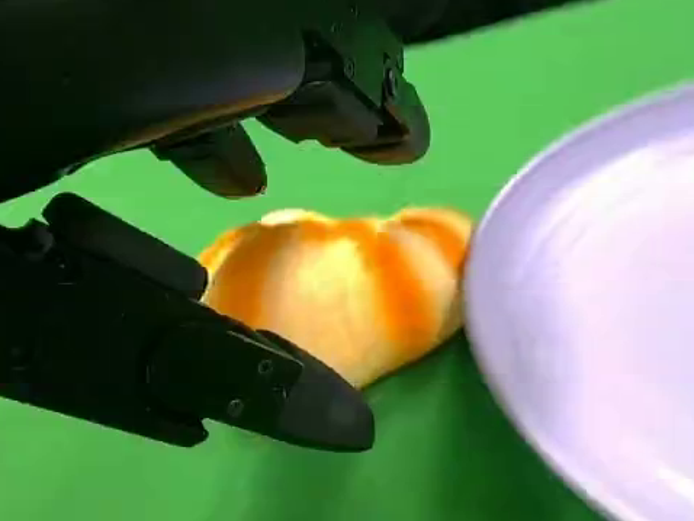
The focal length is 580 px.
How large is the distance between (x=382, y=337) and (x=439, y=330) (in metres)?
0.017

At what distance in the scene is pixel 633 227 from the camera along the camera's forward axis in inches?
7.21

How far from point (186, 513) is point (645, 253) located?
0.156 metres

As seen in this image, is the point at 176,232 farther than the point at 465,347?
Yes

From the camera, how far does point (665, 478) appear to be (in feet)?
0.404

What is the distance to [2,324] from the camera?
7.7 centimetres

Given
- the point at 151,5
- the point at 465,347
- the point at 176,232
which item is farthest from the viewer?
the point at 176,232

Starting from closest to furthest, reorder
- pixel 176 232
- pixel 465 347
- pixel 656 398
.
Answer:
1. pixel 656 398
2. pixel 465 347
3. pixel 176 232

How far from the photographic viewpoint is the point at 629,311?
0.160 metres

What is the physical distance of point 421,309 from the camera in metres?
0.163

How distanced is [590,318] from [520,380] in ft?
0.116

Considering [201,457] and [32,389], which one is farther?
[201,457]

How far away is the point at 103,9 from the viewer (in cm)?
6.1

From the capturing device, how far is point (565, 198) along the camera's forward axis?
19.1 cm

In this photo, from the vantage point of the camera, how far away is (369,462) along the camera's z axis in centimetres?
16.0

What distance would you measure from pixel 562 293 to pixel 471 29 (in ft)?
1.811

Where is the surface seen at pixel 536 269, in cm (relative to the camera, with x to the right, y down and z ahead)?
(5.6, 0.3, 17.4)

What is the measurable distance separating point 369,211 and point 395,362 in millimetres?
110

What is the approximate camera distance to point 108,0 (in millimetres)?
61

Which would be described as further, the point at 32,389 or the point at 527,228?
the point at 527,228

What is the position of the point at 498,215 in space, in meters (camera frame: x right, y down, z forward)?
(0.046, -0.014, 0.177)

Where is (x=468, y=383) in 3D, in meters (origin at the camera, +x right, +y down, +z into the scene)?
(0.035, 0.036, 0.169)

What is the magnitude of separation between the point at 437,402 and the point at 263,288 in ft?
0.197
